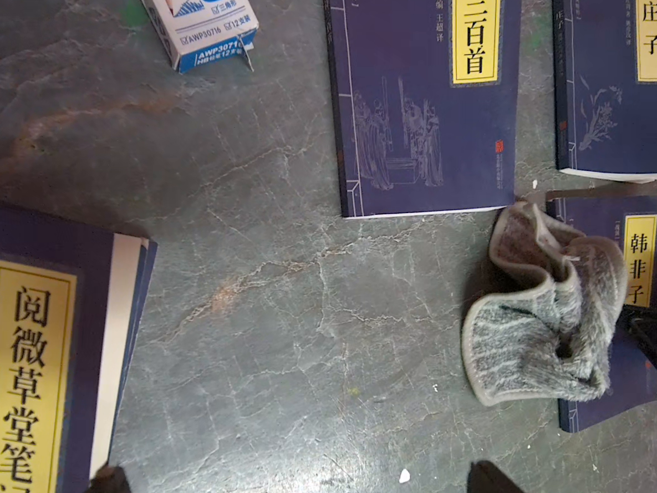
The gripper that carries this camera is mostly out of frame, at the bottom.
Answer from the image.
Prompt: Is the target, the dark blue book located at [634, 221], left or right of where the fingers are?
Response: Right!

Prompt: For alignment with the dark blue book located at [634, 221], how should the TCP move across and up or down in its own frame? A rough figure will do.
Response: It's 31 centimetres to the right and 3 centimetres down in the gripper's frame.

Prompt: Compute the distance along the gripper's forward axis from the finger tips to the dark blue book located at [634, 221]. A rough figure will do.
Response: Roughly 27 centimetres ahead of the tips.

